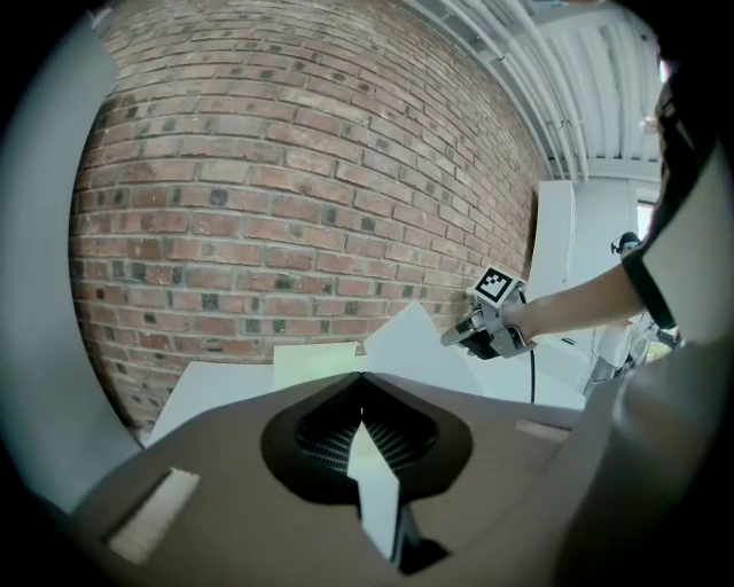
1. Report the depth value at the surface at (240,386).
It's roughly 31.9 cm from the lens.
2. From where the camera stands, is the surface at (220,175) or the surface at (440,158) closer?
It's the surface at (220,175).
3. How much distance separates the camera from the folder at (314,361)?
It's about 46.3 cm away.
